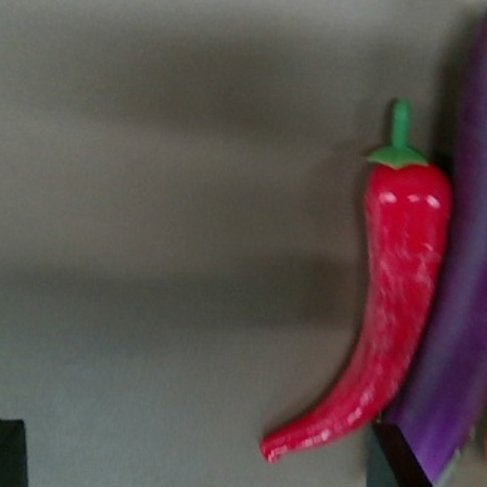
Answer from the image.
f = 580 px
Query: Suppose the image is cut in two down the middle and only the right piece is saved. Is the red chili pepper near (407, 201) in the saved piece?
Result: yes
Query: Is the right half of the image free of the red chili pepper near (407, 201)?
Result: no
